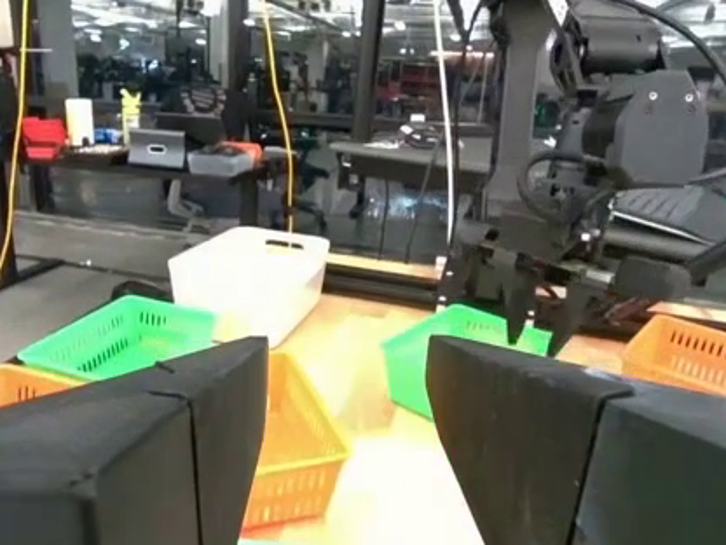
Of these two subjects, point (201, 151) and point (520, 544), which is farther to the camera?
point (201, 151)

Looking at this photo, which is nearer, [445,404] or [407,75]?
[445,404]

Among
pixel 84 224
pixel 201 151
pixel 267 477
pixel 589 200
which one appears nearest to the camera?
pixel 267 477

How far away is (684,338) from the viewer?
0.636 metres

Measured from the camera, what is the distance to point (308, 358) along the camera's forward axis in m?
0.598

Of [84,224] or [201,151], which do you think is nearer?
[201,151]

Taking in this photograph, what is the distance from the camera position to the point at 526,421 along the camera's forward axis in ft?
0.252

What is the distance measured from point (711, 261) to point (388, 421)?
1.413 feet

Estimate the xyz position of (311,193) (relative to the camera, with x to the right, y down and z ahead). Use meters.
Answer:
(-0.298, -0.447, 3.174)

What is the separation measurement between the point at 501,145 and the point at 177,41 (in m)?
2.704

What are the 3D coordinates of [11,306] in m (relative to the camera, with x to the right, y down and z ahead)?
(-1.526, 0.149, 2.288)

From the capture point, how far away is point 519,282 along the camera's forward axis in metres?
0.526

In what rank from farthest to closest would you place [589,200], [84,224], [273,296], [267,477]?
[84,224], [273,296], [589,200], [267,477]

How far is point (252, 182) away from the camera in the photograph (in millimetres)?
2110

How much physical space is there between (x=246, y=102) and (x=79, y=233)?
139.4 centimetres

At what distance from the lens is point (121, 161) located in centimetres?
191.1

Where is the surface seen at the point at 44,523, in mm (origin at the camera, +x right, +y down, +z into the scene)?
(-21, 17, 35)

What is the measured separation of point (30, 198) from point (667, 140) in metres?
3.757

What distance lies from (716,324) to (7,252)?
267.7cm

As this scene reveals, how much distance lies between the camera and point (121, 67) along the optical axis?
9.645 ft

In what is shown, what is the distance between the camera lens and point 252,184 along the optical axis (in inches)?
83.06

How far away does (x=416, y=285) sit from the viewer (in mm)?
798

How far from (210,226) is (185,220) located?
0.433 meters
